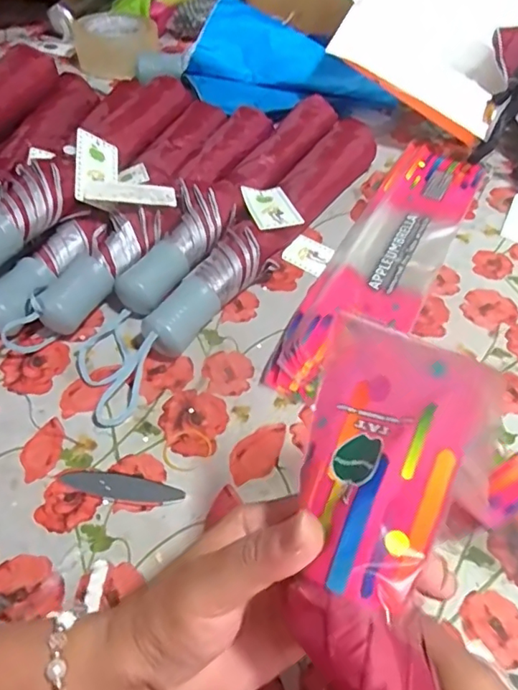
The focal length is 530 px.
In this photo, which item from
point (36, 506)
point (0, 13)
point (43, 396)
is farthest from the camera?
point (0, 13)

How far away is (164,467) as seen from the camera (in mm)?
357

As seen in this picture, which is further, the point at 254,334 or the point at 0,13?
the point at 0,13

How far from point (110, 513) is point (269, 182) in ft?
1.112

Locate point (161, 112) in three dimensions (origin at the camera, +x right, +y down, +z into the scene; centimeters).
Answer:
(-10.2, -24.4, 55.9)

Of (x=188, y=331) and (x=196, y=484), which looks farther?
(x=188, y=331)

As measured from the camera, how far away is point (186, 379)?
0.406m

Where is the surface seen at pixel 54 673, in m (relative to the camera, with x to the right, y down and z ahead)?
(-0.087, 0.140, 0.228)

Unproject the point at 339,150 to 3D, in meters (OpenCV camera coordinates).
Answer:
(0.083, -0.200, 0.550)

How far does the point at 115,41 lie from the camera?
0.726 meters

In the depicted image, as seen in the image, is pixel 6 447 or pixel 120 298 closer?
pixel 6 447

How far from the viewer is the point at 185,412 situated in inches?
15.25

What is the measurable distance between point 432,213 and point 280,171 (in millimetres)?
159

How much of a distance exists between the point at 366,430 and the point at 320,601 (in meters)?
0.063

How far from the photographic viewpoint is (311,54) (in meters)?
0.644

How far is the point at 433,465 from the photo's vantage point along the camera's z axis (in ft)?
0.604

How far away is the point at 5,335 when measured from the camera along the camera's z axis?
1.322 feet

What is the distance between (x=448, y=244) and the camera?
0.511 m

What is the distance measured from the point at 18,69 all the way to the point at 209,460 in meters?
0.449

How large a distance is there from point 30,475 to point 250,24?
1.877ft

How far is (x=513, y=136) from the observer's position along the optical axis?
0.622m

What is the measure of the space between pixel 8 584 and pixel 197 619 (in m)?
0.162

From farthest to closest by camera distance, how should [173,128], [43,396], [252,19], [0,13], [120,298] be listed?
1. [0,13]
2. [252,19]
3. [173,128]
4. [120,298]
5. [43,396]
